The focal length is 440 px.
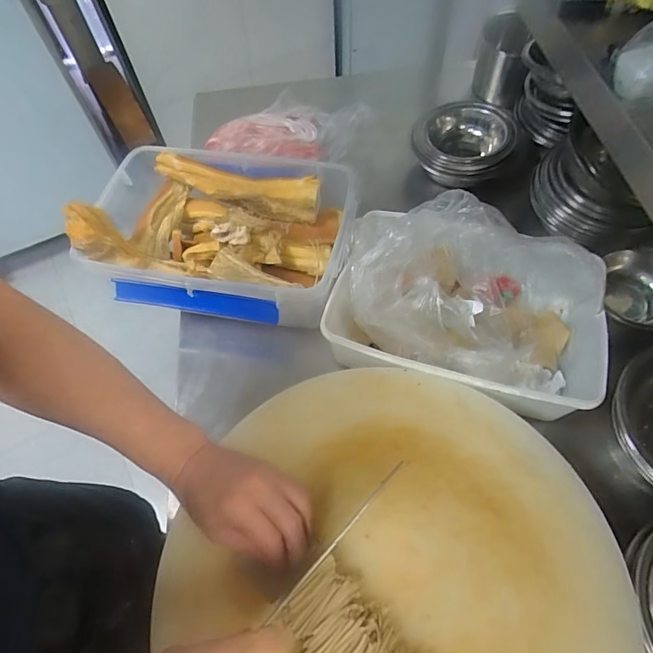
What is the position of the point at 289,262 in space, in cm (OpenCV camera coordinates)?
(-5.3, -9.0, 62.0)

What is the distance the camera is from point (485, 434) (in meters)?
0.46

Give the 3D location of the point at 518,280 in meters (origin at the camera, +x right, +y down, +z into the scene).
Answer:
(0.260, -0.063, 0.595)

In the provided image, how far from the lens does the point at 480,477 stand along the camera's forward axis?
44.4cm

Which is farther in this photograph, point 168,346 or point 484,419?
point 168,346

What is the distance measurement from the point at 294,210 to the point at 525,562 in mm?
515

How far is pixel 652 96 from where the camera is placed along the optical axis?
0.38 meters

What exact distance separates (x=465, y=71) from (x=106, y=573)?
1.12 meters

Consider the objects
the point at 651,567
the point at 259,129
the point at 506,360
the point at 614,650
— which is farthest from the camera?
the point at 259,129

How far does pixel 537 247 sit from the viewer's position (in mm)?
544

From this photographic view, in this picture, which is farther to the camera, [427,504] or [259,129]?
[259,129]

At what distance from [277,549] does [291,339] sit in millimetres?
295

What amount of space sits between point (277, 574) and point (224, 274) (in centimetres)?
33.8

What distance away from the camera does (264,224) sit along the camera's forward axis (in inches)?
24.14

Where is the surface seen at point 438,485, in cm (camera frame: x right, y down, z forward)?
(11.3, 16.0, 44.1)

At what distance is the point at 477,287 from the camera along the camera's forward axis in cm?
56.0

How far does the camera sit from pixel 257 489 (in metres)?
0.39

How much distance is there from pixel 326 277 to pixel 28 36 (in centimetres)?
116.8

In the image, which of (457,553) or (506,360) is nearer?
(457,553)

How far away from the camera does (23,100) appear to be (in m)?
1.23

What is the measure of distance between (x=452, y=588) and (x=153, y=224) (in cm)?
58.9

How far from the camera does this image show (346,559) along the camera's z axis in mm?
406

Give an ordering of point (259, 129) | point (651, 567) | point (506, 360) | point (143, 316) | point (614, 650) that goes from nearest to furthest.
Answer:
point (614, 650) → point (651, 567) → point (506, 360) → point (259, 129) → point (143, 316)
